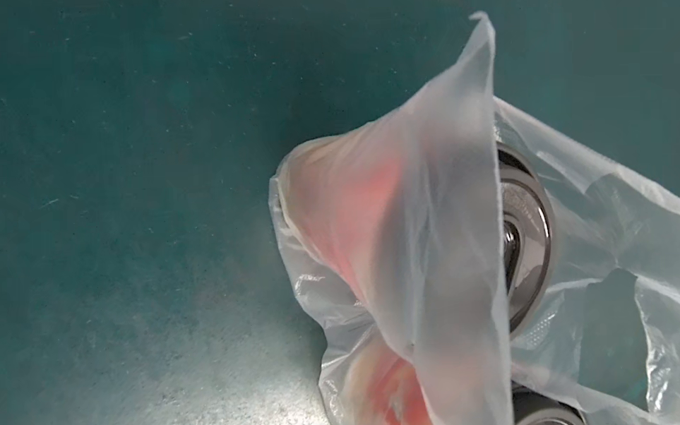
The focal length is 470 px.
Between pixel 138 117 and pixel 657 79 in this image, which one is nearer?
pixel 138 117

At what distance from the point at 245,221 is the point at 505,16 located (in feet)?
0.88

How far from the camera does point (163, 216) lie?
0.32 m

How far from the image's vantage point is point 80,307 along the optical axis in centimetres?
30.5

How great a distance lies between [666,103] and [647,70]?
0.04 meters

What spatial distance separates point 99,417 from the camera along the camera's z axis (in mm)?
307

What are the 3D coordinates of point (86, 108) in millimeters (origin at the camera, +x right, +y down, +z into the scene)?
(-134, -53, 307)

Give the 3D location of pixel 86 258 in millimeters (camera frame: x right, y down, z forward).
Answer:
(-136, 25, 306)

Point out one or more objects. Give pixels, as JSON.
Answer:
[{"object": "cup lids", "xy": [530, 238]}]

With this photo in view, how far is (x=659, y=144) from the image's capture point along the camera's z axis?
1.519 ft

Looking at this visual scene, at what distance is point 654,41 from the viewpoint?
1.508 feet

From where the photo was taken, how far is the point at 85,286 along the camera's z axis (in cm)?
30.6

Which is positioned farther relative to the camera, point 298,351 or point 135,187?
point 298,351

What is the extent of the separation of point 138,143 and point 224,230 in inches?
2.57

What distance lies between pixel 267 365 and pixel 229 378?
0.94 inches

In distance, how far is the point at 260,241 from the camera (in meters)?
0.33

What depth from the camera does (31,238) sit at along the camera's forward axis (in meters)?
0.30

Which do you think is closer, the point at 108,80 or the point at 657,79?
the point at 108,80
